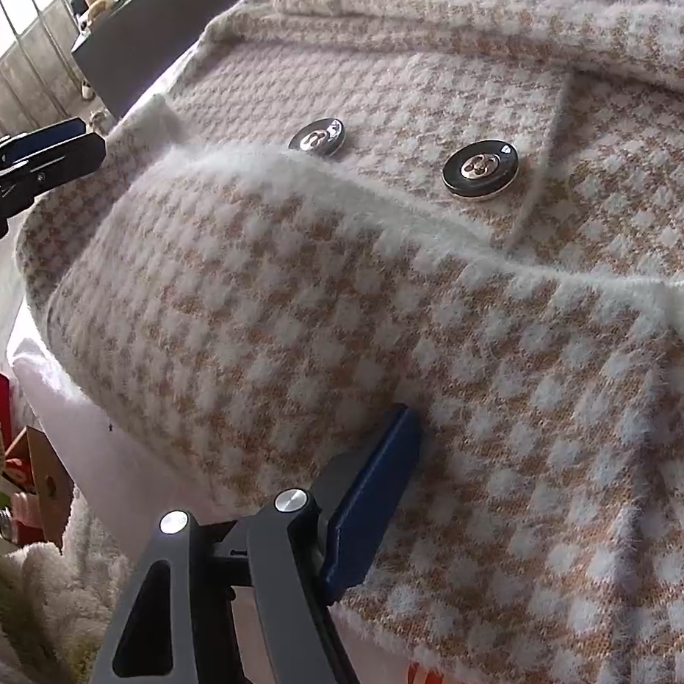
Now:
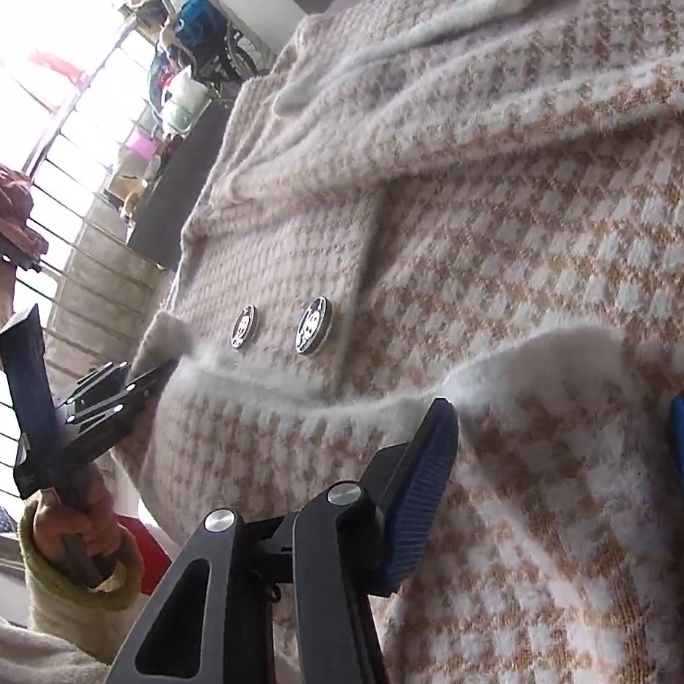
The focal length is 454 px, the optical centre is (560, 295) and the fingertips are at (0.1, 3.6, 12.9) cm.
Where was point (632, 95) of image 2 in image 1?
out of view
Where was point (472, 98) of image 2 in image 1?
out of view
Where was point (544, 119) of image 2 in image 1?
out of view
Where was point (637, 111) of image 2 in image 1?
out of view
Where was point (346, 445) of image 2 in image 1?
[584, 318]
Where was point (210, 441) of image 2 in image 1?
[293, 265]
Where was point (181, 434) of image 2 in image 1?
[214, 237]
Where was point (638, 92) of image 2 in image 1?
out of view
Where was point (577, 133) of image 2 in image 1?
out of view
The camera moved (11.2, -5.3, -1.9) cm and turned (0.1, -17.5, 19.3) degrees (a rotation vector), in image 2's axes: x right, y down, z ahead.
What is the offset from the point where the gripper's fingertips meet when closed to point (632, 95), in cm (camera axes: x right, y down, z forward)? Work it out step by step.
Same point in image 1: out of view, so can't triangulate
Depth by eye: about 12.4 cm
Right of the camera: about 2.2 cm
Down from the camera: about -5.9 cm
From the fingertips = (right, down, depth) - fingertips = (2.2, -5.9, 12.4) - (0.1, 3.6, 12.9) = (2.1, -9.5, -0.5) cm
Between the fingers? no
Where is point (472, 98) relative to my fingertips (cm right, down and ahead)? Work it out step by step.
Same point in image 1: out of view, so can't triangulate
Depth by eye: about 15.9 cm
Right of the camera: about -3.3 cm
Down from the camera: about -7.5 cm
From the fingertips = (right, down, depth) - fingertips = (-3.3, -7.5, 15.9) - (0.1, 3.6, 12.9) = (-3.4, -11.1, 3.0) cm
Between the fingers? no
